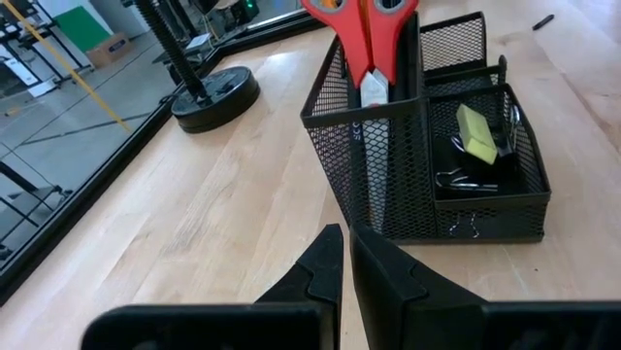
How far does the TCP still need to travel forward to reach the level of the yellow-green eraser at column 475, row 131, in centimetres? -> That'd be 9.8 centimetres.
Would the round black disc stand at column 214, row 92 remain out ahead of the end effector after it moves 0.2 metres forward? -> Yes.
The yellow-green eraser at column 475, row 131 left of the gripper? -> No.
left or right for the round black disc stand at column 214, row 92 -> Going by the photo, left.
